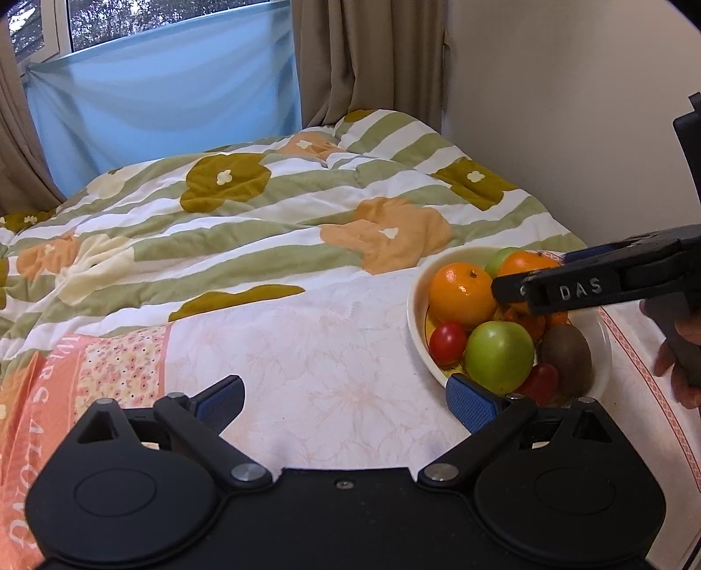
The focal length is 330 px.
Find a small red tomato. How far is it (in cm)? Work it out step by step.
Pixel: (449, 339)
Opposite edges: (437, 327), (458, 359)
Apparent size = sqrt((458 - 437)^2 + (359 - 327)^2) = 38 px
Actual size ≈ 3.0 cm
Distance from the camera = focal length * actual size / apparent size = 330 * 3.0 / 38 = 26.1 cm
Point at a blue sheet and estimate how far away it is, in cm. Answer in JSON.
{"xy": [200, 83], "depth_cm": 98.2}
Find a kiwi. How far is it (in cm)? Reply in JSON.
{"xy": [563, 347], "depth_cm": 22.0}
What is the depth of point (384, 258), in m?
0.618
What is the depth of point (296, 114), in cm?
123.4
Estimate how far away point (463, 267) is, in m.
0.261
